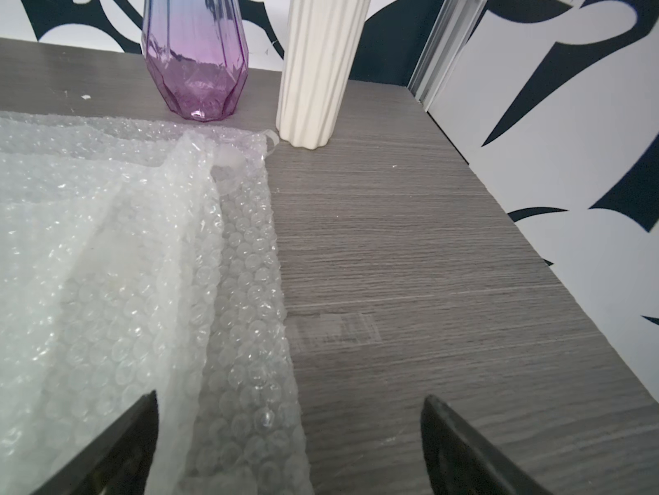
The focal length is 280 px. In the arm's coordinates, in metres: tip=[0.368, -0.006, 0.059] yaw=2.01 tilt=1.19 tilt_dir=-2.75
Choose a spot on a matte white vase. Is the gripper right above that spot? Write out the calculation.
Matte white vase: at (315, 72)
Where the gripper would land: (284, 433)
Gap right in the image ≈ 0.009 m
Gap up in the image ≈ 0.222 m
Image right, in the arm's axes = (cos(yaw), sin(yaw)) = (cos(2.01), sin(2.01)) = (-0.425, 0.905)
Image up, in the arm's axes = (-sin(yaw), cos(yaw)) = (-0.905, -0.425)
Move = gap right × image right + gap up × image up = 0.009 × (-0.425, 0.905) + 0.222 × (-0.905, -0.425) = (-0.205, -0.086) m
Target = tip + move = (0.368, -0.006) + (-0.205, -0.086) = (0.163, -0.092) m
Distance to move = √((-0.205)² + (-0.086)²) = 0.222 m
Lined up (within 0.02 m)? 0.222 ≥ 0.02, so no
